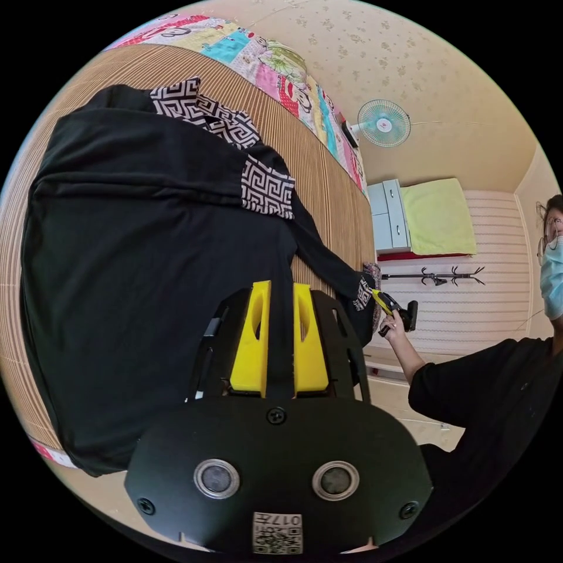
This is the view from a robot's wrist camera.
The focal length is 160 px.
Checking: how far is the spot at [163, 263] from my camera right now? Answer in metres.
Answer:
About 0.17 m from the camera.
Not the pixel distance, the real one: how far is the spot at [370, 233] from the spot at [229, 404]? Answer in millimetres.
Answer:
That's roughly 1071 mm.
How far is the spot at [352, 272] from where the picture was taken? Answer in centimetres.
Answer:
About 52 cm from the camera.
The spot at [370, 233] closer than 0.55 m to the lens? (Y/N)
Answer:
N
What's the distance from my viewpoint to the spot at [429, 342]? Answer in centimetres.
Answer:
Close to 166 cm.
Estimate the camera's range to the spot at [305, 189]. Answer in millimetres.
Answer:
Looks like 403 mm.
